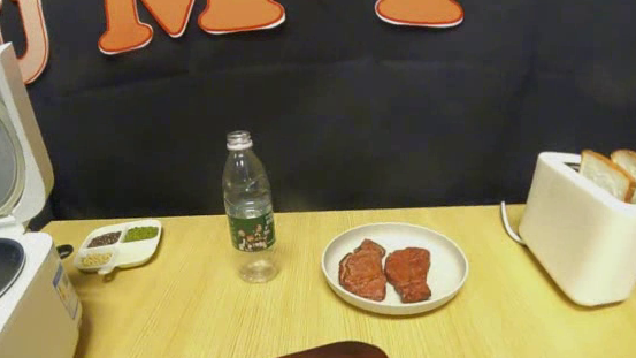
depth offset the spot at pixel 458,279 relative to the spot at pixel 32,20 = -108 mm
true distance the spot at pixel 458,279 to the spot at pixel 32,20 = 964 mm
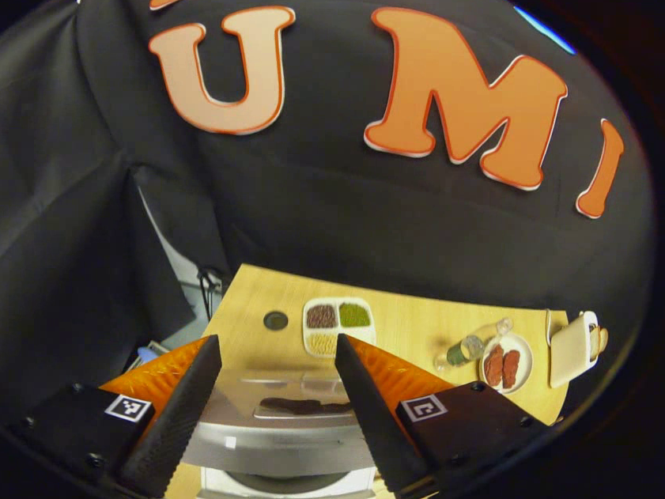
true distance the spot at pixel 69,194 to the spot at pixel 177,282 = 799 mm
